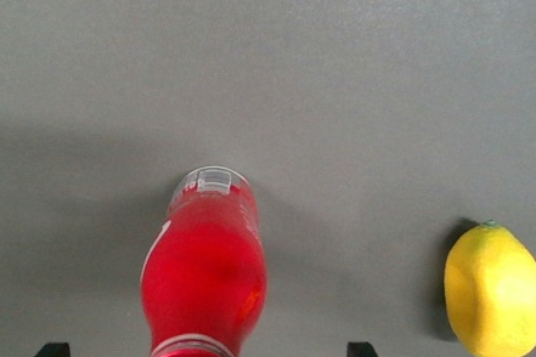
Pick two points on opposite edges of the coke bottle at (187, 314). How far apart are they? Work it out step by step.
Actual size ≈ 3.9 cm
Opposite edges: (145, 313), (259, 316)
Size in pixels = sqrt((259 - 145)^2 + (316 - 313)^2) = 114 px
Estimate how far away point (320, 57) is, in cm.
27.1
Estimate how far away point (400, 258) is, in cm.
30.8
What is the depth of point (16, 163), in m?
0.285
